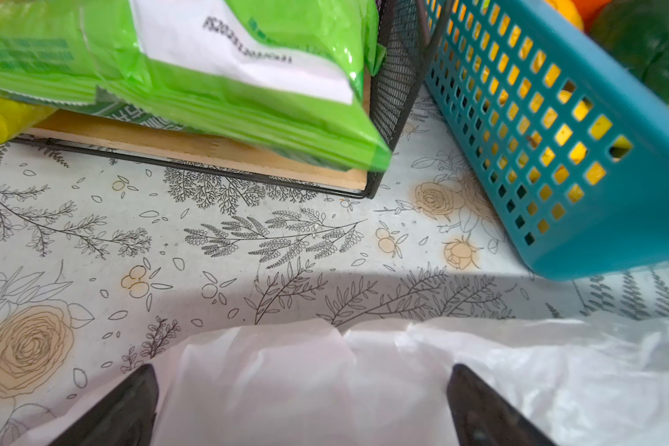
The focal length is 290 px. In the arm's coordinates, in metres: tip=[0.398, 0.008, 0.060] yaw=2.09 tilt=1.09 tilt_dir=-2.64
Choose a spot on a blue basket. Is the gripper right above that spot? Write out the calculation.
Blue basket: at (558, 152)
Going straight down, the gripper lands at: (298, 399)
Error right in the image ≈ 0.117 m
Error up in the image ≈ 0.084 m
Image right, in the arm's axes = (cos(yaw), sin(yaw)) = (cos(2.09), sin(2.09)) = (-0.496, 0.868)
Image up, in the arm's axes = (-sin(yaw), cos(yaw)) = (-0.868, -0.496)
Move = error right × image right + error up × image up = 0.117 × (-0.496, 0.868) + 0.084 × (-0.868, -0.496) = (-0.131, 0.060) m
Goal = tip + move = (0.398, 0.008) + (-0.131, 0.060) = (0.267, 0.068) m
Length of the move = √((-0.131)² + 0.060²) = 0.144 m
Lined up (within 0.02 m)? 0.144 ≥ 0.02, so no
